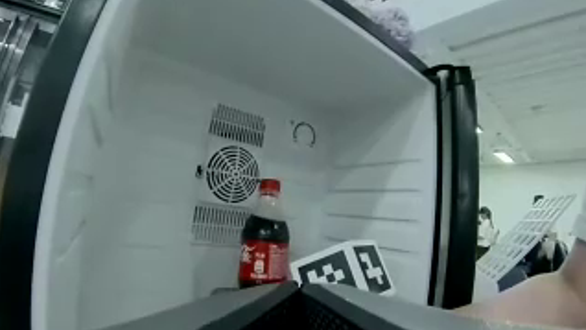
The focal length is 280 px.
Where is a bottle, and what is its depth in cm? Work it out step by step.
Position in the image: (260, 238)
Endpoints: (242, 233), (288, 233)
Span in the image = 288 − 242 = 46 px
Real span ≈ 5.7 cm
Distance from the camera = focal length × real span / span in the image = 280 × 5.7 / 46 = 34.7 cm
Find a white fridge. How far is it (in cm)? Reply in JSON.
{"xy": [159, 89], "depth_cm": 34.7}
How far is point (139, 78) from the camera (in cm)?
33.1
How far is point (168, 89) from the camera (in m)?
0.355
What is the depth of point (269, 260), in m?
0.320
